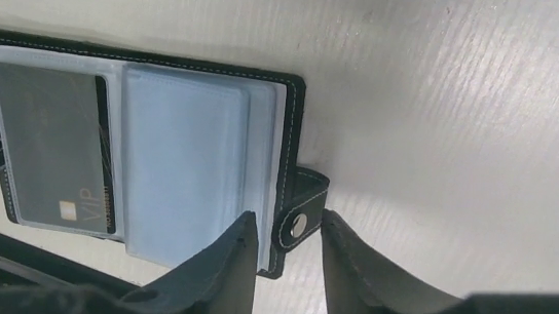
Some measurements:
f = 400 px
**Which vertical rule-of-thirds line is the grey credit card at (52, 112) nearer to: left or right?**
Left.

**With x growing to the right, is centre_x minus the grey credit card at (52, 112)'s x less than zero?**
No.

